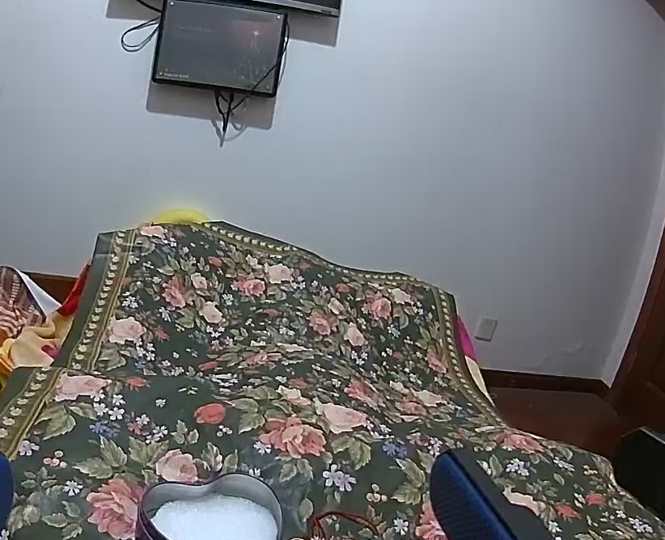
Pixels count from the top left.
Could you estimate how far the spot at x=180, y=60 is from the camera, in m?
Somewhere near 1.411 m.

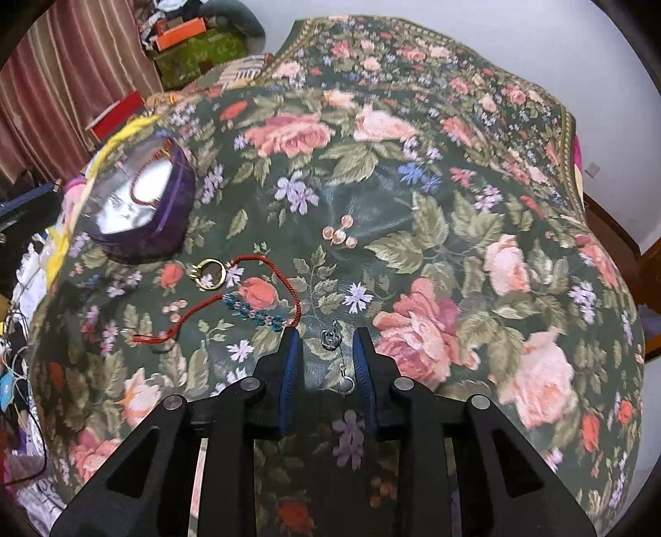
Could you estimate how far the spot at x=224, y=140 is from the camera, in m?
Somewhere near 0.173 m.

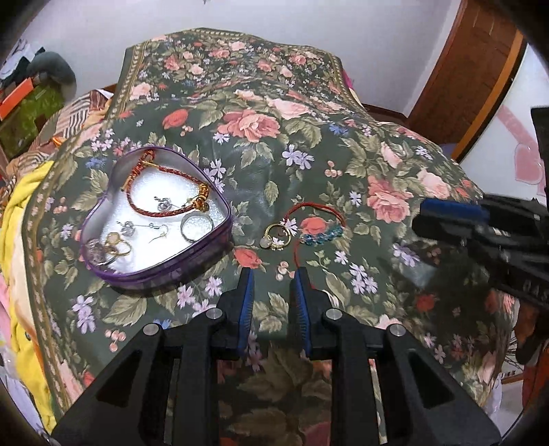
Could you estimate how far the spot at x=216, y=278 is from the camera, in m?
Somewhere near 0.130 m.

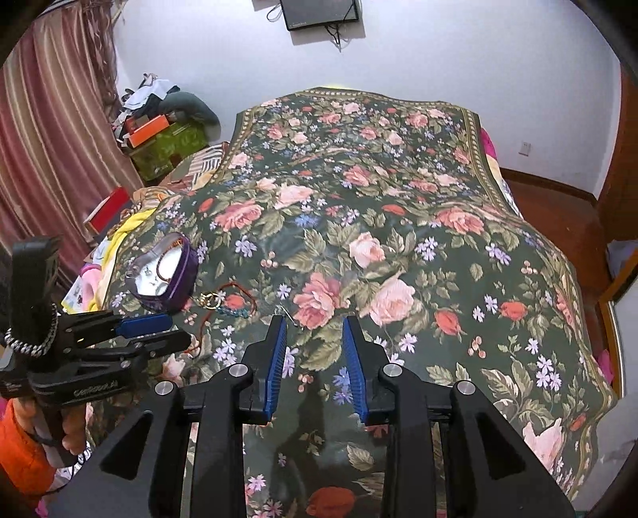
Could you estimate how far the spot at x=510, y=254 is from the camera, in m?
Somewhere near 0.176 m.

